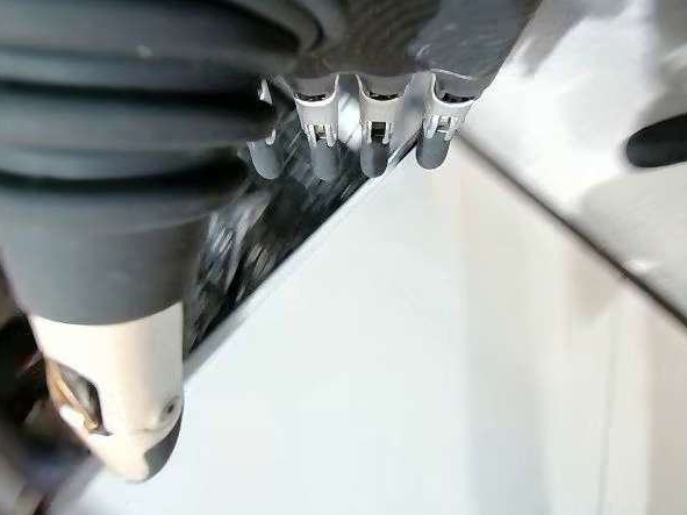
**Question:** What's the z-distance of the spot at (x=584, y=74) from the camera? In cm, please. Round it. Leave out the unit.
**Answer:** 58

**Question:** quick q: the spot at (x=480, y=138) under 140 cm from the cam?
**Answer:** Yes

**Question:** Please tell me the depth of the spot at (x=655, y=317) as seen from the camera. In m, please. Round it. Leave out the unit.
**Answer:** 0.67

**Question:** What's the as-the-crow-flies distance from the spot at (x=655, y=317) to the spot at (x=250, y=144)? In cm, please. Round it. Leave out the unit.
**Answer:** 80

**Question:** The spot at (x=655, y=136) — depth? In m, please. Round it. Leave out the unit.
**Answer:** 0.58

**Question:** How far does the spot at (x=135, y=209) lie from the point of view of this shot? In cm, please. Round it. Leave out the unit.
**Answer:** 5

